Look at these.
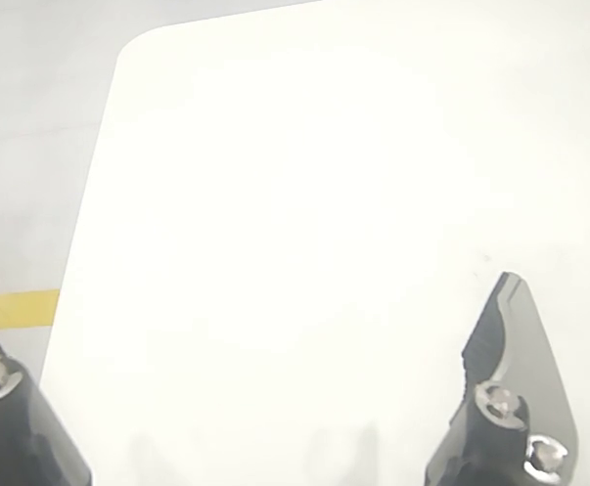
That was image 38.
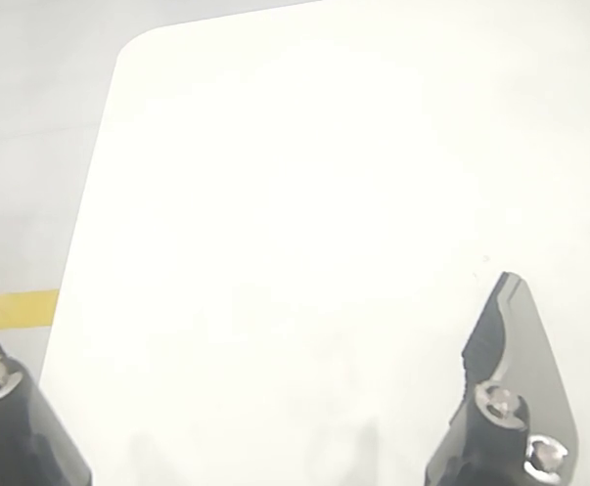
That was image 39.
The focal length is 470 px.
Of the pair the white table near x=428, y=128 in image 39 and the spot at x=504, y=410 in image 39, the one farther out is the white table near x=428, y=128 in image 39.
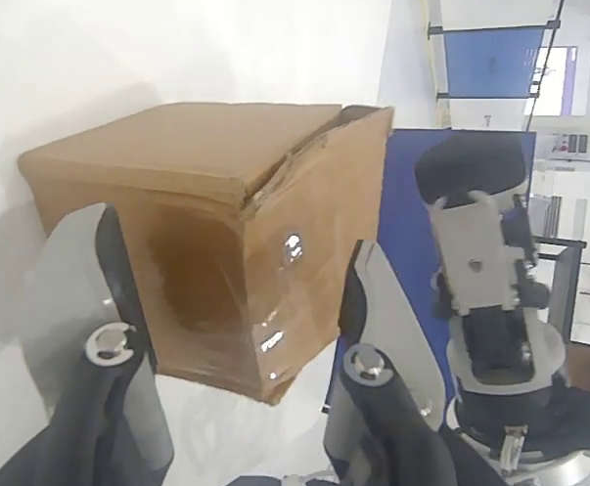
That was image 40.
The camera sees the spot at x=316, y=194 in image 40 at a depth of one hundred thirty-six millimetres.
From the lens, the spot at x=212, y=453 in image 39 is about two hundred sixty-three millimetres away.
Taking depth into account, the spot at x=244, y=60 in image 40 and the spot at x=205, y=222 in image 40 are one hundred eighty-one millimetres apart.
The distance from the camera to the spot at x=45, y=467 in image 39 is seventy-two millimetres.
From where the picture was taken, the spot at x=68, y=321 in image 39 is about three hundred twenty-two millimetres away.
